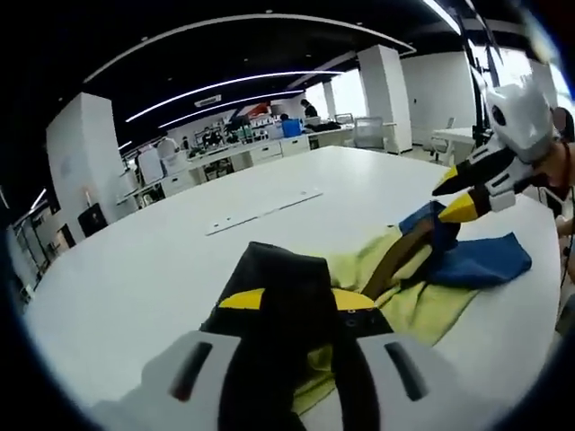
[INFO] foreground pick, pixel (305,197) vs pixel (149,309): pixel (149,309)
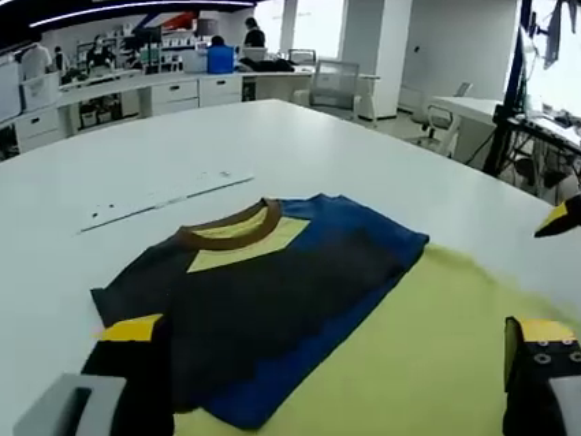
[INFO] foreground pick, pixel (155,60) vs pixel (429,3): pixel (429,3)
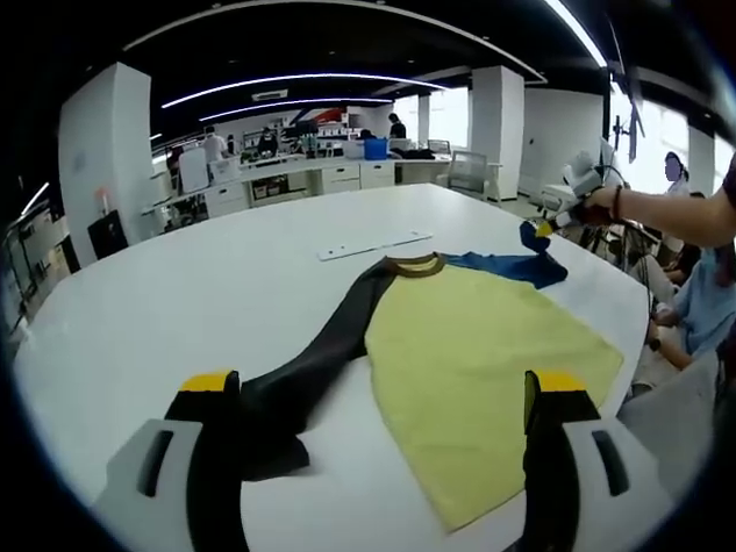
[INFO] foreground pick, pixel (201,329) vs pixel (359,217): pixel (201,329)
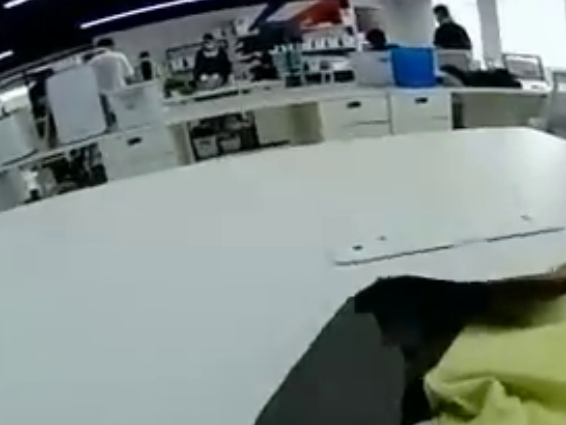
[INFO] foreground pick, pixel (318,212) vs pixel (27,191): pixel (318,212)
